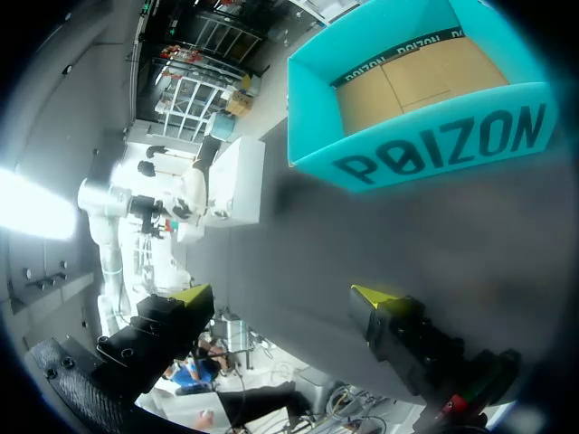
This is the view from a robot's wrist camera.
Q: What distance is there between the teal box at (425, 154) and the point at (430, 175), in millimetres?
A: about 78 millimetres
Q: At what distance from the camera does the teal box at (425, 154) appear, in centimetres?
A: about 16.8 centimetres
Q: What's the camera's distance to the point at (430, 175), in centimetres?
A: about 22.2 centimetres
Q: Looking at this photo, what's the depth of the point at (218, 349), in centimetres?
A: about 205.6 centimetres
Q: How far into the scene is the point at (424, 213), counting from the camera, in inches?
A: about 9.0 inches
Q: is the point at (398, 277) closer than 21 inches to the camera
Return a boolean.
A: true
